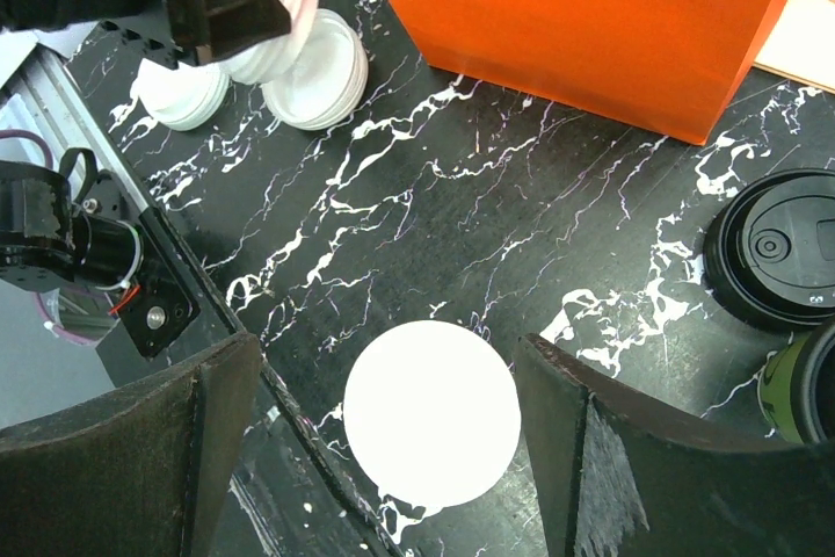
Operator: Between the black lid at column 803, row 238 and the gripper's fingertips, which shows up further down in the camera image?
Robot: the gripper's fingertips
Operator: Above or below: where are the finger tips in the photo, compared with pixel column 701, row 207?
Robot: below
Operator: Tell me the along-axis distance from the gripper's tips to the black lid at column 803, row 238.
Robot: 0.101 m
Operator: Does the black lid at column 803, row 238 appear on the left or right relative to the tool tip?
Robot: right
